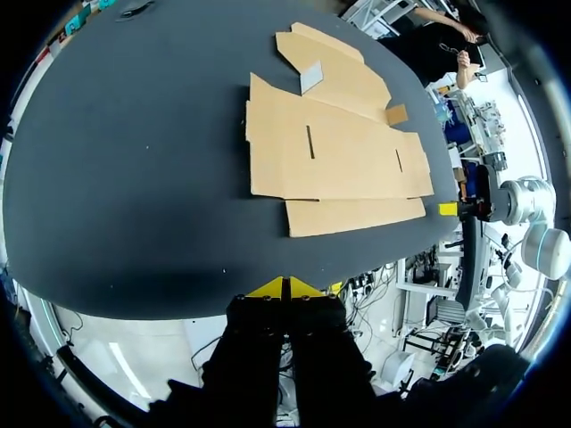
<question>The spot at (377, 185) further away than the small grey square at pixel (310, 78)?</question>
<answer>Yes</answer>
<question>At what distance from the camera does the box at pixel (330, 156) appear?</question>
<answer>~217 mm</answer>
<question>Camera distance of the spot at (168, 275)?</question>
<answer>~133 mm</answer>
